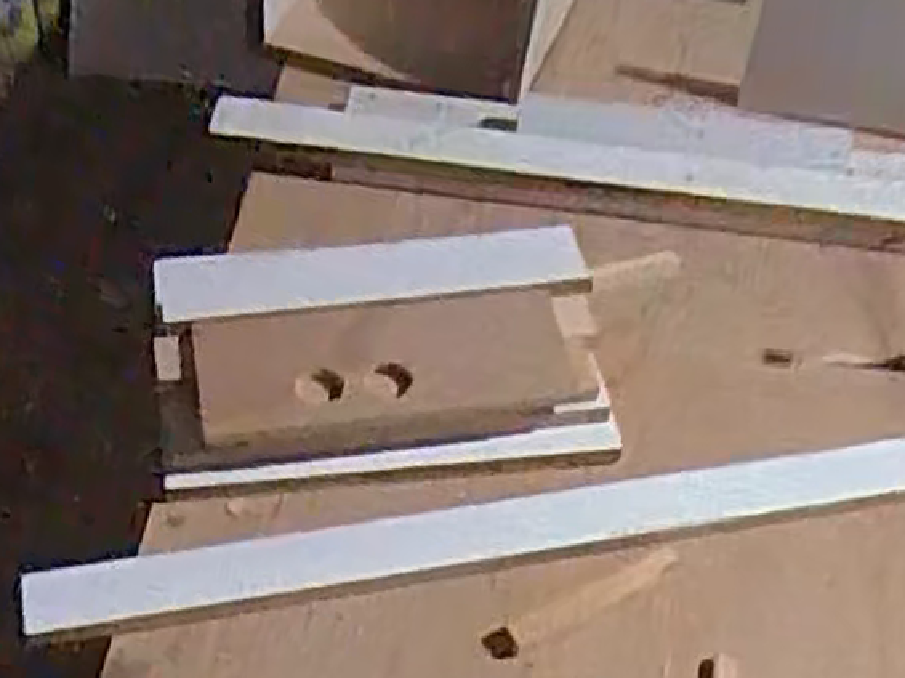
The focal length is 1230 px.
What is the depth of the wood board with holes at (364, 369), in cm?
92.1
